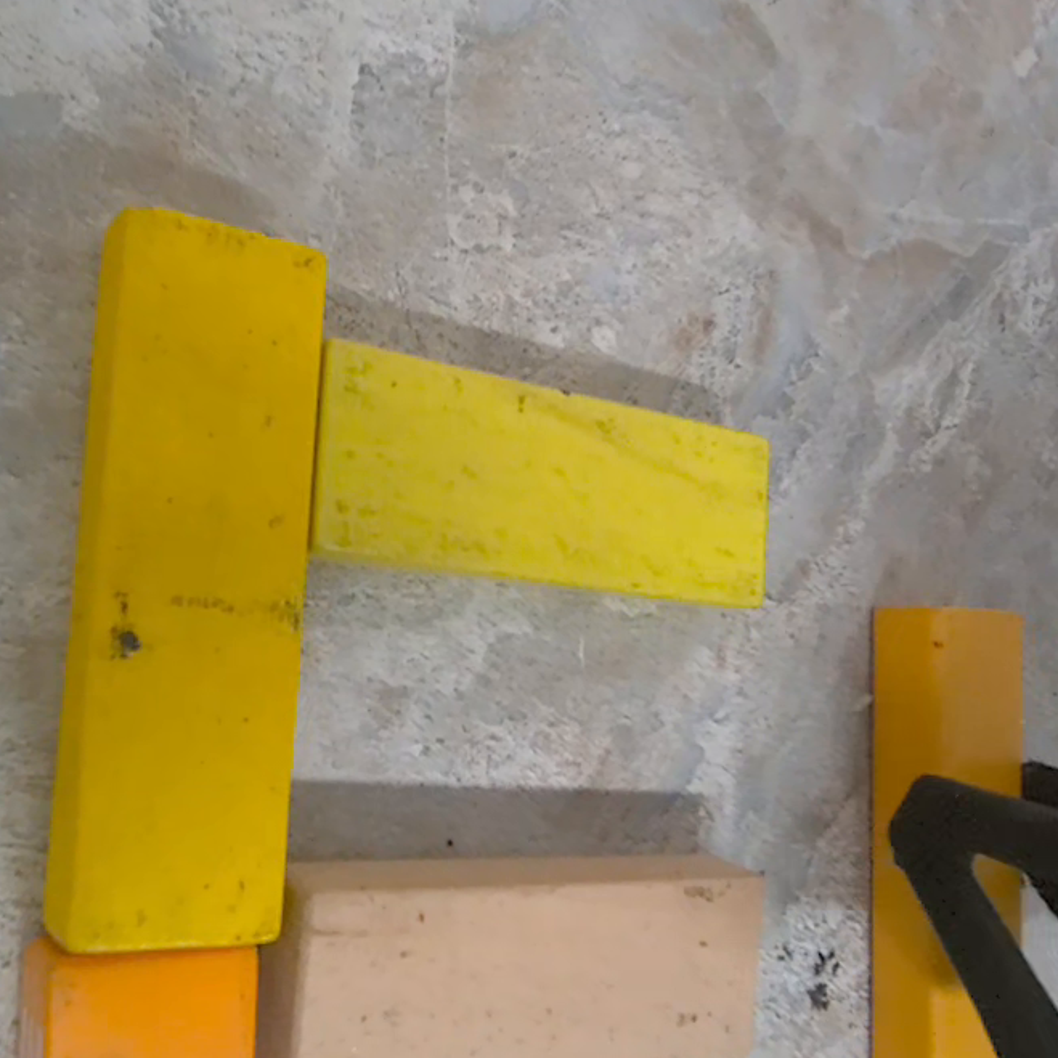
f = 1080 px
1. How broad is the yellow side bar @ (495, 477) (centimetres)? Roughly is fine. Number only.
3
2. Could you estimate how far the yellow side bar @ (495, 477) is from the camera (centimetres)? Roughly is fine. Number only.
16
